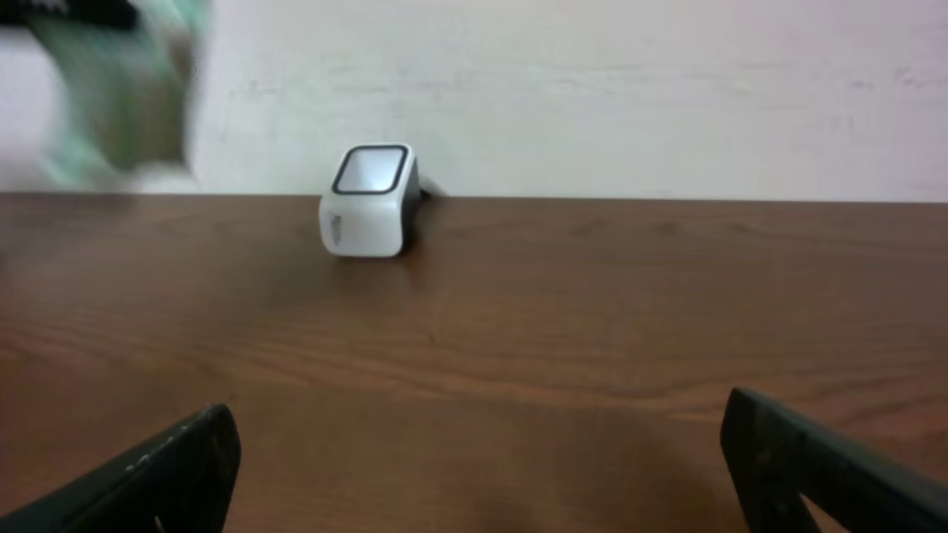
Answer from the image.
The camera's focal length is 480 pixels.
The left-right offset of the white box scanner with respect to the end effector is 10 cm left.
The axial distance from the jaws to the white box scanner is 38 cm.
